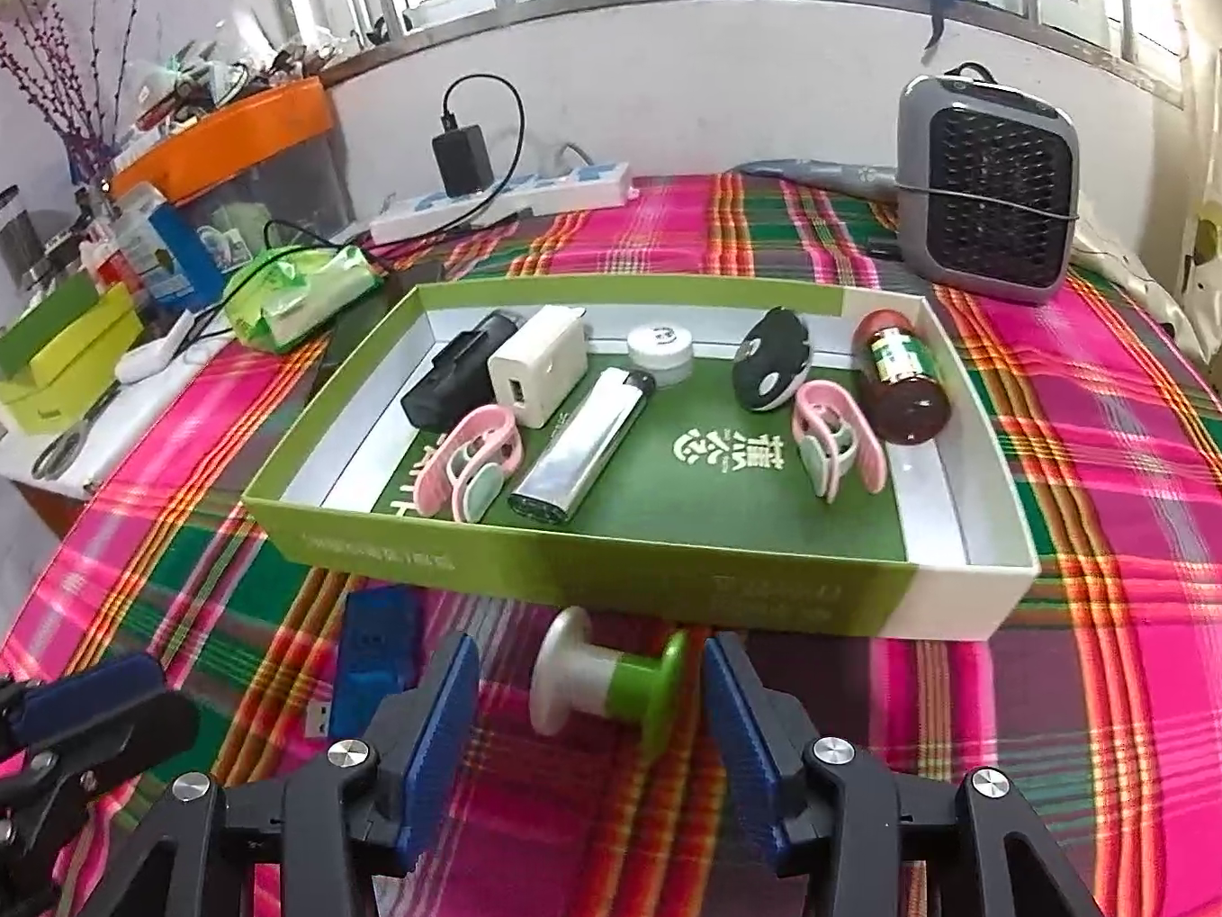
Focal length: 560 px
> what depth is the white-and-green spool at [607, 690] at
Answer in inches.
I'd say 4.9 in.
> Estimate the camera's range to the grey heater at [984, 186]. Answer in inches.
The depth is 8.1 in.
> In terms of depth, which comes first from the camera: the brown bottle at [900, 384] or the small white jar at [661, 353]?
The brown bottle, it seems.
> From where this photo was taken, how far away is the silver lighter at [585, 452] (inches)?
That's 7.5 in.
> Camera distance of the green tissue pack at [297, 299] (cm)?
The green tissue pack at [297, 299] sits about 31.2 cm away.
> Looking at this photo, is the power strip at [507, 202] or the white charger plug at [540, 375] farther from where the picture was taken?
The power strip.
